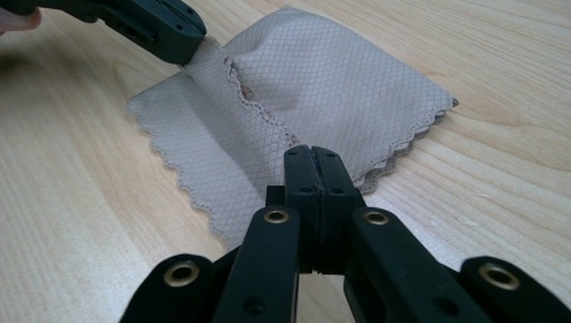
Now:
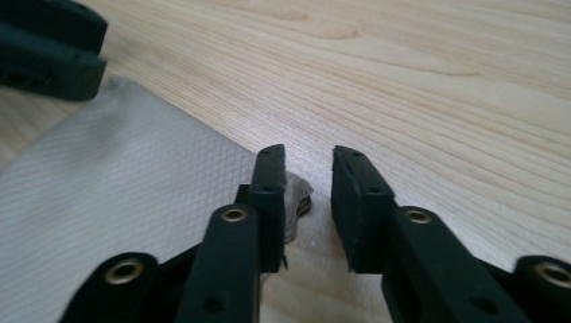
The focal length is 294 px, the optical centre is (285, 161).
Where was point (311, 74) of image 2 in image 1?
[456, 15]
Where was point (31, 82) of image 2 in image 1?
moved
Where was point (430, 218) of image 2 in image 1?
on the gripper
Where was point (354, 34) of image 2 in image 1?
out of view
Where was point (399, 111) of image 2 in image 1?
[529, 46]
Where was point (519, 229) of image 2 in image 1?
out of view
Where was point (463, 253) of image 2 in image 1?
on the gripper
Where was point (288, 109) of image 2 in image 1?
[438, 33]
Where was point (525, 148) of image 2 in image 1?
out of view
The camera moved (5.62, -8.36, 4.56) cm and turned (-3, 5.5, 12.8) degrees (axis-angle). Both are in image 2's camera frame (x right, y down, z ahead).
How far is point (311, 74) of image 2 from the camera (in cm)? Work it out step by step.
Match in image 1: (456, 15)
Lens distortion: small
Without the rotation = (456, 15) rotated by (3, -5.5, -12.8) degrees = (388, -29)
Shift in y = -29 - 74 = -103 px
Pixels from centre = -29 - 161 = -190 px
Depth = (focal length · move down - pixels from centre · move ahead) / shift = (294 · (-8.36) - (-190) · 4.56) / (-103) = (-2457.84 - (-866.4)) / (-103) = -1591.44 / (-103) = 15.5 cm
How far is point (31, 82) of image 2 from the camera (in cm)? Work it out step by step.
Match in image 1: it moved, so can't triangulate
Depth ≈ 11.8 cm
